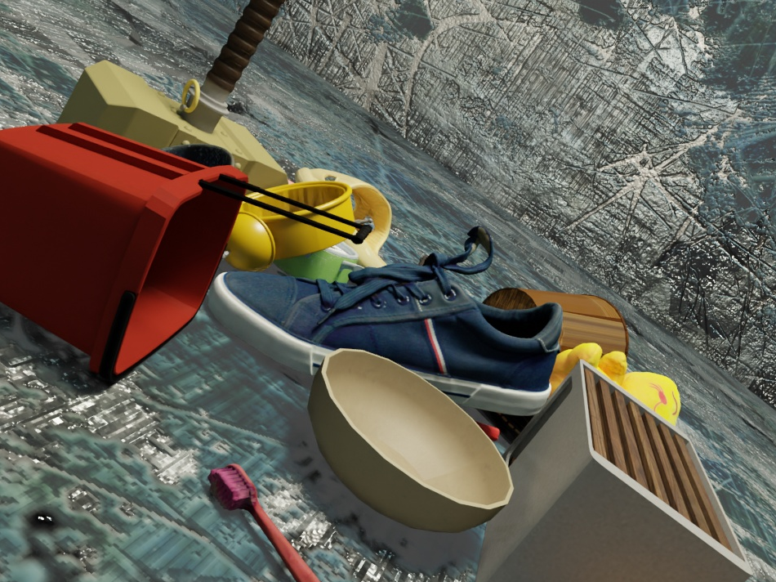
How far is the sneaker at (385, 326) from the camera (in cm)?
60.4
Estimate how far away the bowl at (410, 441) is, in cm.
50.2
